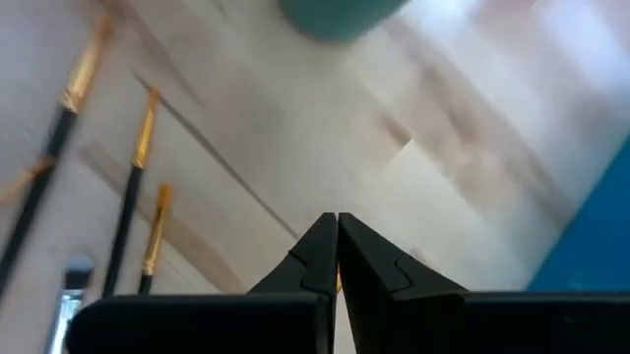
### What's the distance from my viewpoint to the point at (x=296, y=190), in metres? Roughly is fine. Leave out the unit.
0.17

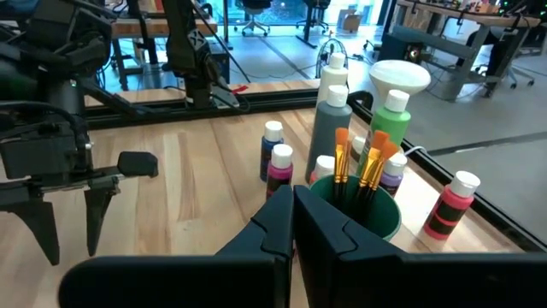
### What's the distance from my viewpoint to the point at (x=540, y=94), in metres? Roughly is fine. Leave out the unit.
3.28

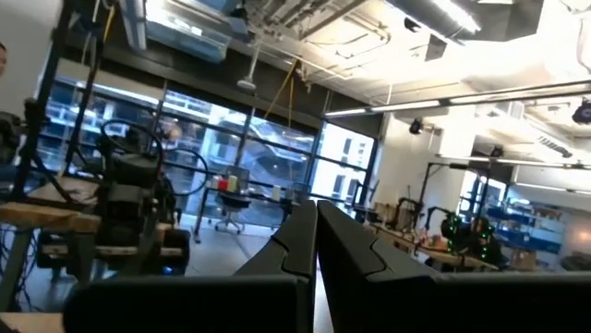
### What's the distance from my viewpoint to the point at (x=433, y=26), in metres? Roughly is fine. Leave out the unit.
2.46

